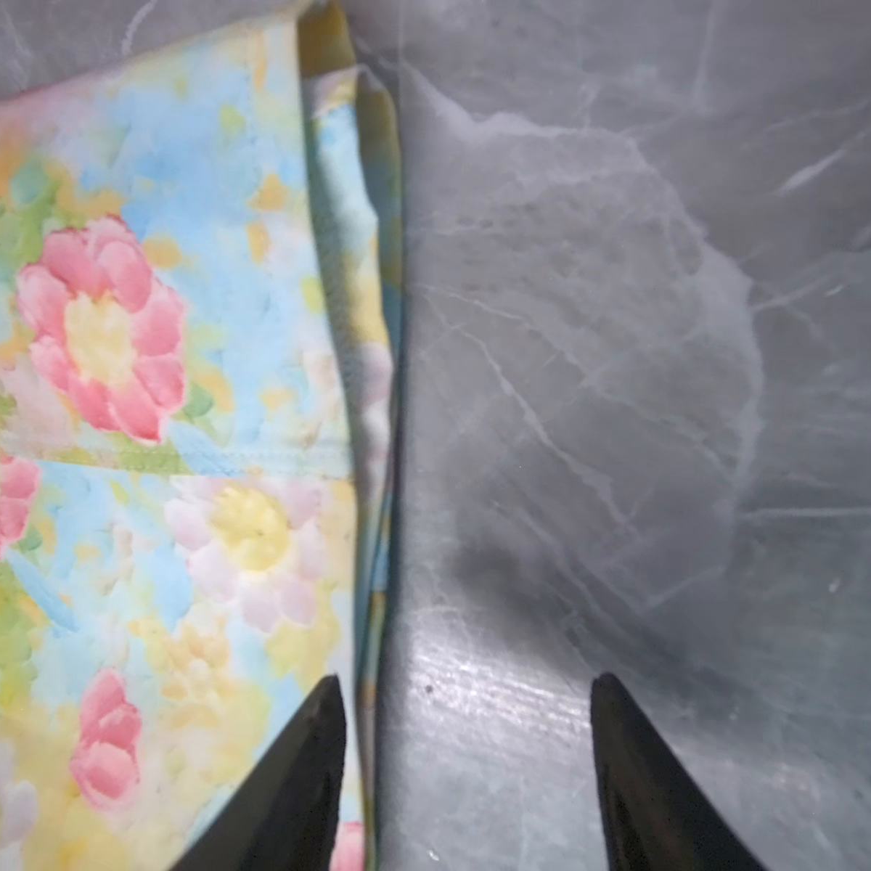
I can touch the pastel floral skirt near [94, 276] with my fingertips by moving 95mm left, 62mm up and 68mm forward.
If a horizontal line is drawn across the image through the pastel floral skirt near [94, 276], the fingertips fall below it.
